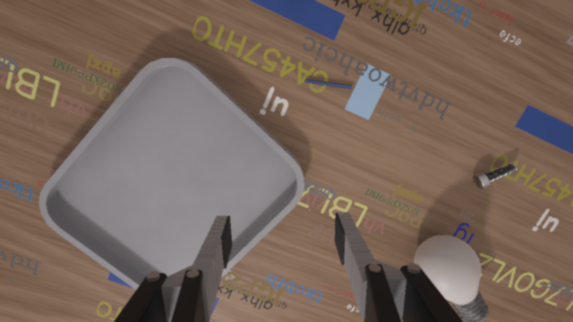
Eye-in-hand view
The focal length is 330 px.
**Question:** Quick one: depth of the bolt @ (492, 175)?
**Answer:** 279 millimeters.

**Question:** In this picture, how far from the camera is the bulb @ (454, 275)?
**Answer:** 259 millimeters.

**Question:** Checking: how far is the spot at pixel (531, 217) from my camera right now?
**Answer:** 303 millimeters.

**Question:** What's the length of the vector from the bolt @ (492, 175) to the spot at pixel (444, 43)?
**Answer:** 117 millimeters.

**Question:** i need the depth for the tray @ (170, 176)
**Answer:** 278 millimeters.

